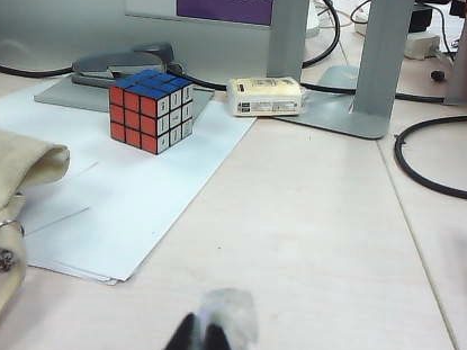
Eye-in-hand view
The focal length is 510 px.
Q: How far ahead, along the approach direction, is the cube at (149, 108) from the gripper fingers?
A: 0.338 meters.
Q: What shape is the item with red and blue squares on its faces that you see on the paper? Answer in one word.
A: Cube
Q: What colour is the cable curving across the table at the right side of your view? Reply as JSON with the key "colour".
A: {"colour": "black"}
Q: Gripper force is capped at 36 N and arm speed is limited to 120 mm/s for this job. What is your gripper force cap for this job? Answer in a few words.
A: 36 N
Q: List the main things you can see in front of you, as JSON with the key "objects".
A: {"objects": ["puzzle cube", "stapler", "small pale yellow and white packet", "white paper", "black cables", "grey metal stands", "beige fabric item", "white table"]}
